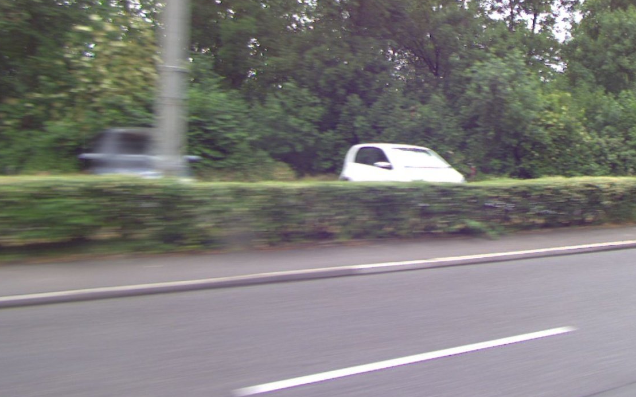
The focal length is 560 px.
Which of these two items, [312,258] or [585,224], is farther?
[585,224]

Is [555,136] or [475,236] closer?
[475,236]

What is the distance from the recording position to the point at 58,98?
2168cm

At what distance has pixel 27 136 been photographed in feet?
69.2

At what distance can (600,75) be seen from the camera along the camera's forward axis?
27.6m

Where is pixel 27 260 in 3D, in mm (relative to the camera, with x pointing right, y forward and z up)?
(-3474, 7496, -705)

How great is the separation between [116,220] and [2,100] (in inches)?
634

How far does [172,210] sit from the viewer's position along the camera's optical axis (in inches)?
319

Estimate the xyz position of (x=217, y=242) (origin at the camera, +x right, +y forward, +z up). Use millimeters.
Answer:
(-1390, 8332, -584)

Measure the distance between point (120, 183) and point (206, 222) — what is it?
1209mm

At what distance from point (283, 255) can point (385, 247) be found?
1.58 metres

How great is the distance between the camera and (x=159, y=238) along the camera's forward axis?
8.20m

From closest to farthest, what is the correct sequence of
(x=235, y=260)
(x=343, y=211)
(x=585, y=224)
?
(x=235, y=260) → (x=343, y=211) → (x=585, y=224)

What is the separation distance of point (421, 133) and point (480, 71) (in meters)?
3.69

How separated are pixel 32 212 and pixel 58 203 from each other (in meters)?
0.28

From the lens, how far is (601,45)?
27.2 meters

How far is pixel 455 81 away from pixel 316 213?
58.0 feet

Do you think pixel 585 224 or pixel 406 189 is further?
pixel 585 224

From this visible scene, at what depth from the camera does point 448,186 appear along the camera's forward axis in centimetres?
965

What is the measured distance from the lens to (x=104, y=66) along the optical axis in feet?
67.3

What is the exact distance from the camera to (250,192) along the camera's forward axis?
8318mm

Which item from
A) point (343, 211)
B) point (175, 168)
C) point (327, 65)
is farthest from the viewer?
point (327, 65)

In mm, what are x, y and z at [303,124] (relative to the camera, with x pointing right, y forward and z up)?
(-520, 21839, 2744)
